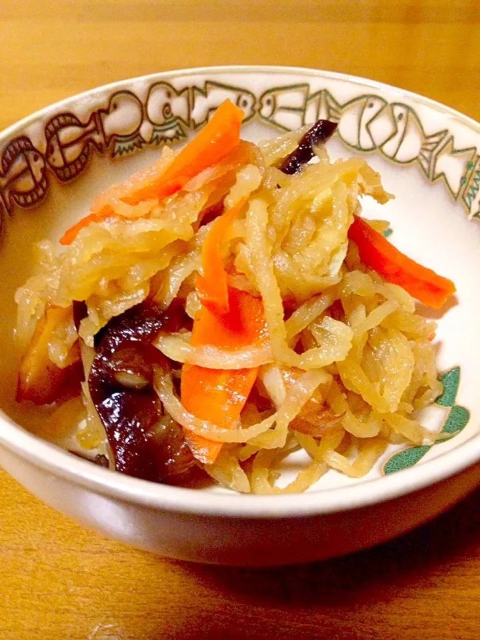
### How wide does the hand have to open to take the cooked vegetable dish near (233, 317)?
8.9 cm

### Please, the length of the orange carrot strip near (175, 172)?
4.8 cm

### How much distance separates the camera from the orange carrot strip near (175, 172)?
18.1 cm

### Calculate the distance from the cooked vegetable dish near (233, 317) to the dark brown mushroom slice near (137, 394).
2.5 cm

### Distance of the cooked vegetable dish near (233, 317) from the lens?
17.4 cm

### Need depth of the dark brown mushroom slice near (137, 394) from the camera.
17.1 cm

